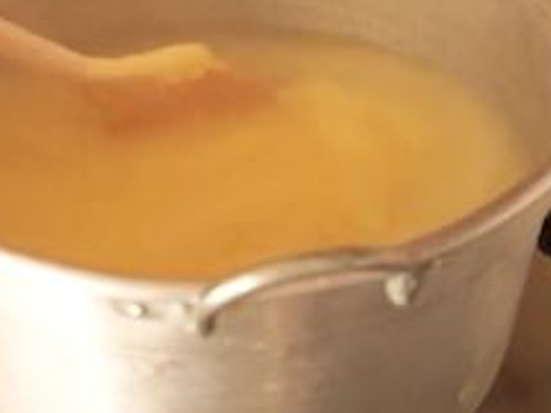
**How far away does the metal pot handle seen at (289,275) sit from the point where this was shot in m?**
0.981

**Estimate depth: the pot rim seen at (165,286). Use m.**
0.985

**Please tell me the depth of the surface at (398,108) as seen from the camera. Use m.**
1.247

